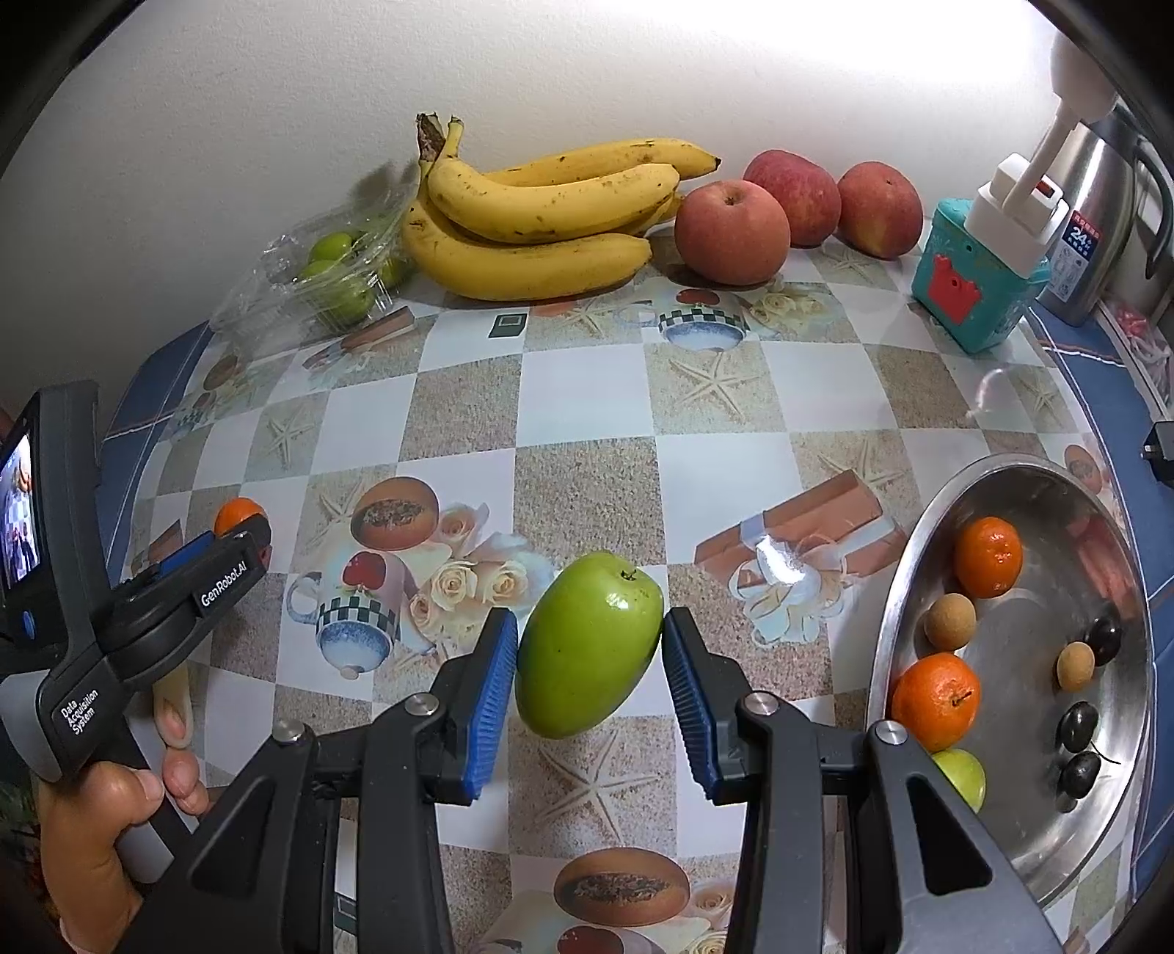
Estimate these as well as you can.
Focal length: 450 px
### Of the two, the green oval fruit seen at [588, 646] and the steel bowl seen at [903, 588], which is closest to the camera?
That's the green oval fruit.

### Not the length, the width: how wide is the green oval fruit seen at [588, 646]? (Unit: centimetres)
roughly 3 cm

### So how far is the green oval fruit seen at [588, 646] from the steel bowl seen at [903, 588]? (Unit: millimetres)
About 119 mm.

